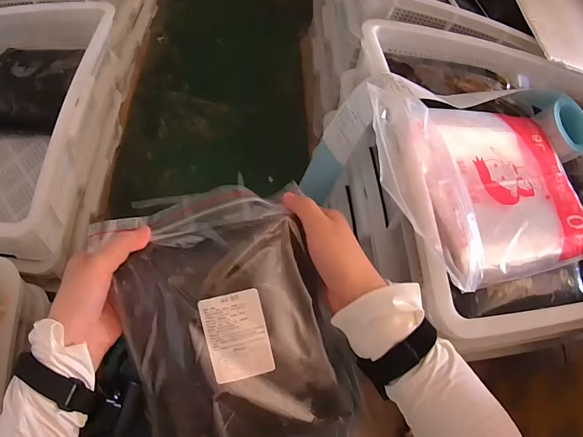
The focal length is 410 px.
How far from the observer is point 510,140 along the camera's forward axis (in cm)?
45.2

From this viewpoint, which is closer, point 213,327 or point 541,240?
point 213,327

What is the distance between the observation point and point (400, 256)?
0.435 m

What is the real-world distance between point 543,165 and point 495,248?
18.3 centimetres

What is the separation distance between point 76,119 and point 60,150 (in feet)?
0.207

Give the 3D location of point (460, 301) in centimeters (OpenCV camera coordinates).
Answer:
(16.8, 7.8, 37.5)

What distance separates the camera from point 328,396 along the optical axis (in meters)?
0.336

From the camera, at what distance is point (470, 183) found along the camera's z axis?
398 mm

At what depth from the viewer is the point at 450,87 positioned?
509 millimetres

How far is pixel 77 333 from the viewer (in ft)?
0.858

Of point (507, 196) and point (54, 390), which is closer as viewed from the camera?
point (54, 390)

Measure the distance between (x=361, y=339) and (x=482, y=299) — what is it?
152mm

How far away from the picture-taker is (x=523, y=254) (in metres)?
0.370

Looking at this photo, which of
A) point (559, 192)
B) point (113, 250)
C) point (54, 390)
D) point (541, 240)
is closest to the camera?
point (54, 390)

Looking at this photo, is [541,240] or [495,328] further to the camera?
[541,240]

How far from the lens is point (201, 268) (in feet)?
1.037

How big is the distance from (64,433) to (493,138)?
1.704 feet

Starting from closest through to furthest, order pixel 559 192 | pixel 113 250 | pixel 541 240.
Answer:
pixel 113 250
pixel 541 240
pixel 559 192

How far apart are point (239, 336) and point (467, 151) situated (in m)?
0.306

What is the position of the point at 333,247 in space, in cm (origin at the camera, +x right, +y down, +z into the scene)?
(3.4, 2.3, 33.1)

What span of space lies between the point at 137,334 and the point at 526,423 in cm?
63.1

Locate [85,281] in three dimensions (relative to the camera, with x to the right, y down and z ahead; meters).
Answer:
(-0.154, 0.045, 0.279)

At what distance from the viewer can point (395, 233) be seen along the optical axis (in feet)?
1.480
